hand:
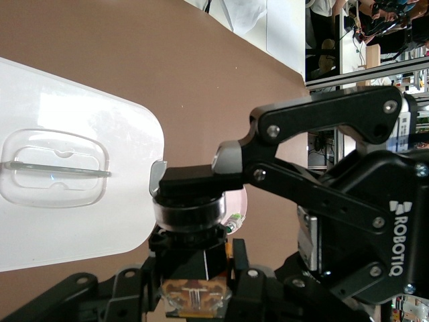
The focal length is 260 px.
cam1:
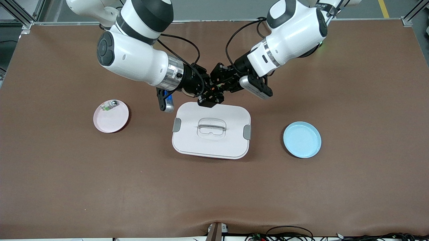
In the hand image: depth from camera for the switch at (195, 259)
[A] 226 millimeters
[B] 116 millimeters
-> B
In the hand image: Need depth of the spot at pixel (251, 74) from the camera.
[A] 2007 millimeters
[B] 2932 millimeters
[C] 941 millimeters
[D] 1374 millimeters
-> C
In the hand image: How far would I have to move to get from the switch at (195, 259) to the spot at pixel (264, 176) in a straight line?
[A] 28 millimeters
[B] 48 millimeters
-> B
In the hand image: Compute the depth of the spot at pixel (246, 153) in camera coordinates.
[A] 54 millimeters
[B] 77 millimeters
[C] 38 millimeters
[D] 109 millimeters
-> D
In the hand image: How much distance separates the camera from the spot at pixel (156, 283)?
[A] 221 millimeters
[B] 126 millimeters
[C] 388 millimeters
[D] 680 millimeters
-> B
